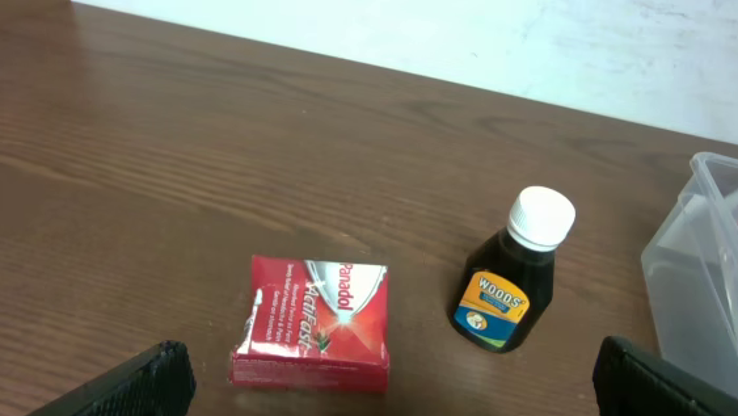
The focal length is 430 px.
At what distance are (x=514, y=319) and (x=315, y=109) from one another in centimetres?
32.8

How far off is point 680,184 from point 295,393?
47.2 centimetres

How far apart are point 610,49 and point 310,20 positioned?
1.280 ft

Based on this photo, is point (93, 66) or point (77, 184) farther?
point (93, 66)

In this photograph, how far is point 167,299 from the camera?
0.906 feet

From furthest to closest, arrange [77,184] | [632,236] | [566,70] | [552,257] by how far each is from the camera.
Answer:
[566,70] > [632,236] > [77,184] > [552,257]

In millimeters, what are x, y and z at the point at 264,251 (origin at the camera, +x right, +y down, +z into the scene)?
(-77, 32, 317)

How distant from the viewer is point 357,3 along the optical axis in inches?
21.67

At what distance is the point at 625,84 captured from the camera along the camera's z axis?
21.50 inches

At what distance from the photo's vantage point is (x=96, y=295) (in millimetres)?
272

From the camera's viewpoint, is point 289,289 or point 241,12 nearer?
point 289,289

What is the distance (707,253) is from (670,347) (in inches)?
2.71

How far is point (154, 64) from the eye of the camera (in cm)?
51.6

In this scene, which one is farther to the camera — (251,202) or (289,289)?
(251,202)

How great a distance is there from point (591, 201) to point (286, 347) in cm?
33.9

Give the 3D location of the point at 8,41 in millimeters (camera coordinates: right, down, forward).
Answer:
(-426, -197, 514)

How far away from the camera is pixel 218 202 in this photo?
35.0 centimetres

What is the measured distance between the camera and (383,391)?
0.803ft

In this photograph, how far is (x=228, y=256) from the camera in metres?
0.310

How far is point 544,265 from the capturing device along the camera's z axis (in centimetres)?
22.8

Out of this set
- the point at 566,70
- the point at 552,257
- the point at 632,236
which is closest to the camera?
the point at 552,257

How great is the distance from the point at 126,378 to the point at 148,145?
37.0 centimetres

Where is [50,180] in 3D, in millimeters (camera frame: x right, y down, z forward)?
(-254, -22, 345)
